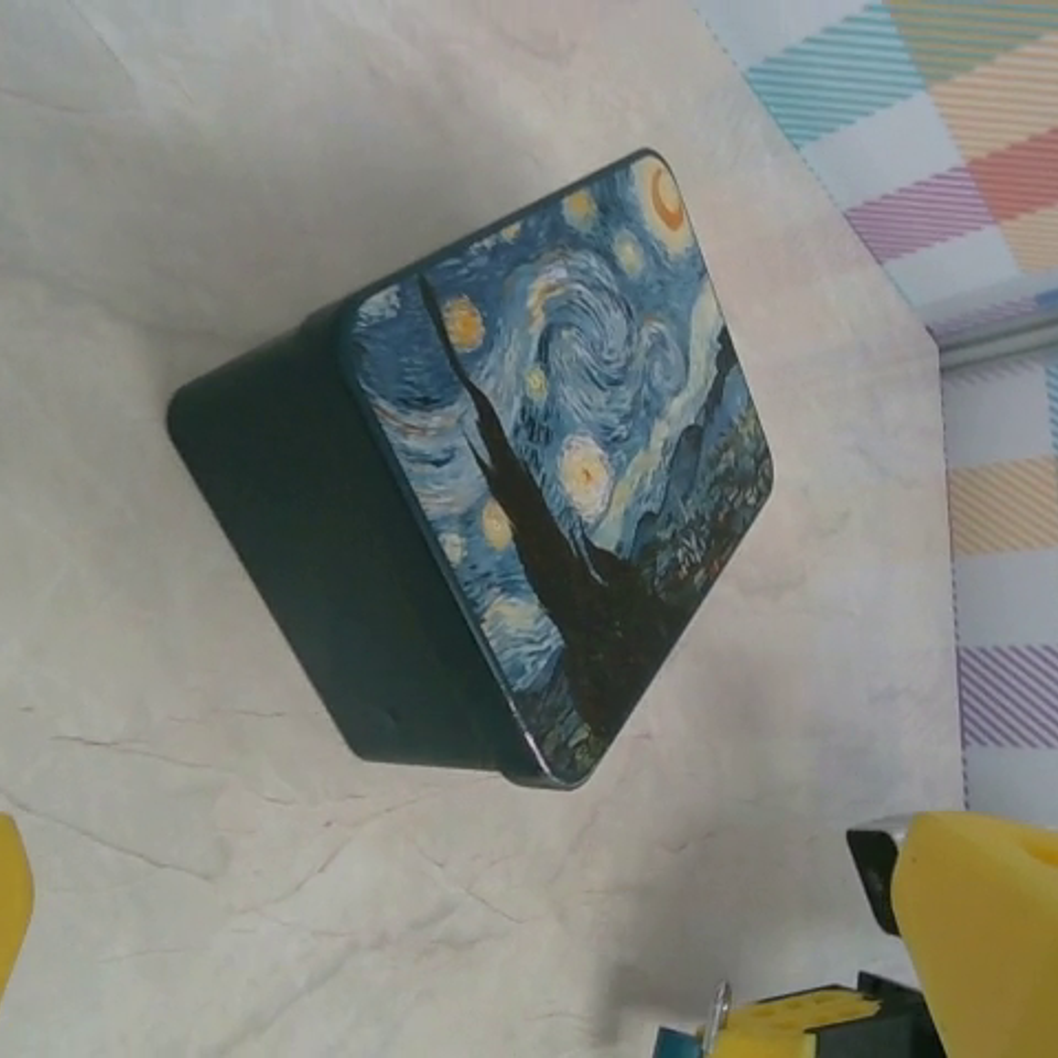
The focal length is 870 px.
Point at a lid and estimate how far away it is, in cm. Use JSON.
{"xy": [547, 373], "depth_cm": 22.3}
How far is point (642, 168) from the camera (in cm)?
27.2
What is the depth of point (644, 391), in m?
0.26
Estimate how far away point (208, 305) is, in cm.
24.0
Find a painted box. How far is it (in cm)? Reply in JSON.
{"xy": [483, 483], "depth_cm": 20.0}
